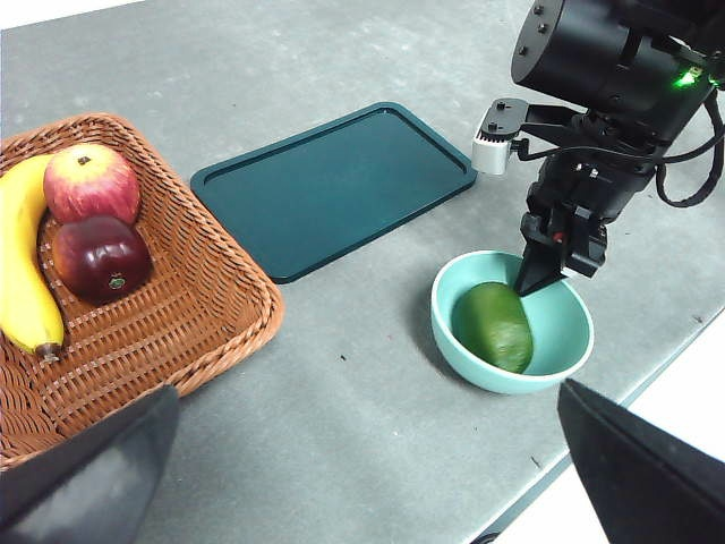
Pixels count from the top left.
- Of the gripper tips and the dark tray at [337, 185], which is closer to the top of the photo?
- The dark tray at [337, 185]
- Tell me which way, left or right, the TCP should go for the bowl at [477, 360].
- Right
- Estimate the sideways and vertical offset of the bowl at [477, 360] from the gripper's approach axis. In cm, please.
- 7.1cm right; 10.7cm down
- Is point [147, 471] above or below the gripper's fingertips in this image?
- Below
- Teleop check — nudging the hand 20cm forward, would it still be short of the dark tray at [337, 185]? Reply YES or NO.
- YES
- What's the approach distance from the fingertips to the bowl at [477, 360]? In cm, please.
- Approx. 20.0cm
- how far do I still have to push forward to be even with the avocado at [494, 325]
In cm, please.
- Approx. 24.1cm
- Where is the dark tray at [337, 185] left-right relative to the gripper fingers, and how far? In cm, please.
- 3.5cm left
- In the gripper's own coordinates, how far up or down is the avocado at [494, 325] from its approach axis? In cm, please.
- 10.1cm down
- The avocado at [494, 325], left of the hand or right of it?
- Right
